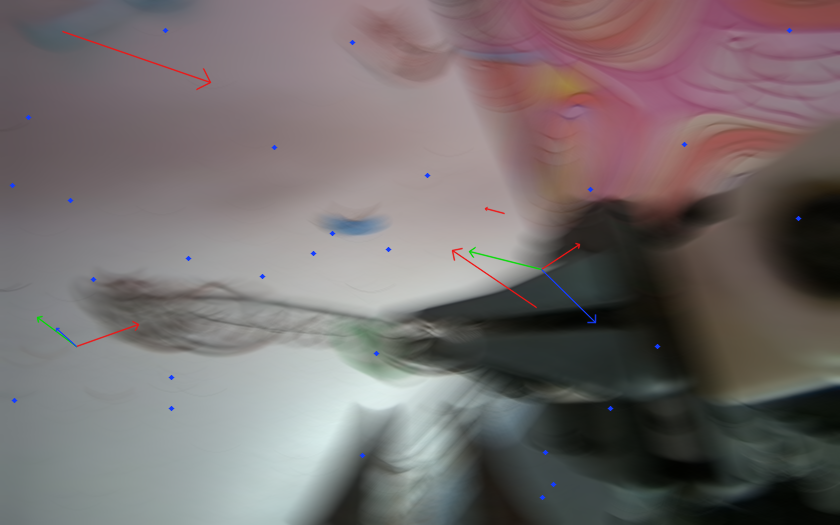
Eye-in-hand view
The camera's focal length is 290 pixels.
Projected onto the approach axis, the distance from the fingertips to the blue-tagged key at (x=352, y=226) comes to 36.7cm.
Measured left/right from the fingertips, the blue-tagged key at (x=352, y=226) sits 10.2cm left.
